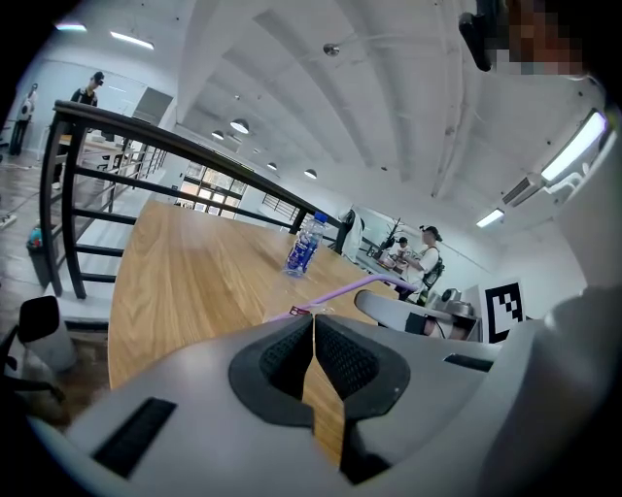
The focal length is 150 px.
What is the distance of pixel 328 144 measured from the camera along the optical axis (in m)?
4.72

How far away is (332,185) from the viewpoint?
585.4cm

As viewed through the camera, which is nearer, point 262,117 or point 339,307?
point 339,307

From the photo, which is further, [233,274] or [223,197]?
[223,197]

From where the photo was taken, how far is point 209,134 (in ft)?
14.32

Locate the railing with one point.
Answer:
(146, 141)

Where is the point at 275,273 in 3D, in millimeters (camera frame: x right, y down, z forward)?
(-105, 80, 414)

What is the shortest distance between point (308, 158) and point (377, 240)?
486.1cm

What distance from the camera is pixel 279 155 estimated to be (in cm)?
671.1

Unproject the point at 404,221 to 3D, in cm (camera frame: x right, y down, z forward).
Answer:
(312.3, -81.0, 441.0)

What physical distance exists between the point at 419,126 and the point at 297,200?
3444 mm

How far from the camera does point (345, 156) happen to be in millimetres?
5080

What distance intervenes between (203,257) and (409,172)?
553.5 cm

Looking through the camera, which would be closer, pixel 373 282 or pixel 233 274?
pixel 233 274

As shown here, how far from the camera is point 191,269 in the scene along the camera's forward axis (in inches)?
9.80

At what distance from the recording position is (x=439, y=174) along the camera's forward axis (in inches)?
113.00

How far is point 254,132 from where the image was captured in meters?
5.04

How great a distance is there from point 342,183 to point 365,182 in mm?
949
